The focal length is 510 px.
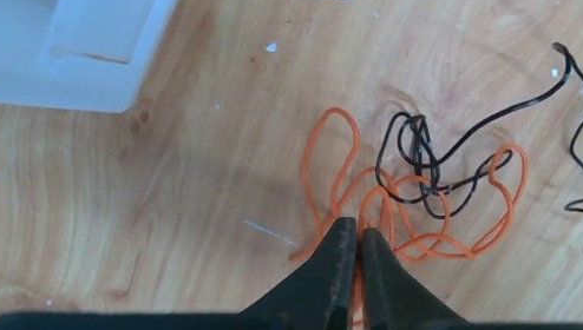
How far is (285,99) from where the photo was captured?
18.2 cm

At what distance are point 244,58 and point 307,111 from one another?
0.092 ft

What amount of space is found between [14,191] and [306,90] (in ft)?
0.363

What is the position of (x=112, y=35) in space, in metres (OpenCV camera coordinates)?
(-0.045, -0.033, 0.137)

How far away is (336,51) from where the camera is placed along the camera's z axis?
0.175 m

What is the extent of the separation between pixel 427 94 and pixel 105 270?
141mm

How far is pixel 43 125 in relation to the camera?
0.612 ft

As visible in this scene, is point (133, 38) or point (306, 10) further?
point (306, 10)

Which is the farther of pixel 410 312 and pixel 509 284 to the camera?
pixel 509 284

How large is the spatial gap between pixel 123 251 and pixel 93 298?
1.01 inches

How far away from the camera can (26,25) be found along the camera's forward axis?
13.3 centimetres

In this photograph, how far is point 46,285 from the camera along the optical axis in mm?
211

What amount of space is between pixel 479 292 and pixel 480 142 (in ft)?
0.231

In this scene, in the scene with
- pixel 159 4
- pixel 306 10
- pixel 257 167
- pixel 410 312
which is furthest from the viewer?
pixel 257 167

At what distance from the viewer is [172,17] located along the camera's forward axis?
6.78 inches

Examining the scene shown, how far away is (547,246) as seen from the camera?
0.668ft

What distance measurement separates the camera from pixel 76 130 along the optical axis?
0.187 m

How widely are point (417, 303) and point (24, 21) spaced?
115 mm

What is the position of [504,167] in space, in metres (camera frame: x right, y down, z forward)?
(0.083, 0.001, 0.190)

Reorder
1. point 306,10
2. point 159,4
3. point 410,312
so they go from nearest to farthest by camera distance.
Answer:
point 410,312
point 159,4
point 306,10

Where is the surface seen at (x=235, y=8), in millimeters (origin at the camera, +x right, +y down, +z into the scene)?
(-18, -51, 171)

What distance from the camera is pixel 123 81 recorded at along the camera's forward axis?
5.73 inches
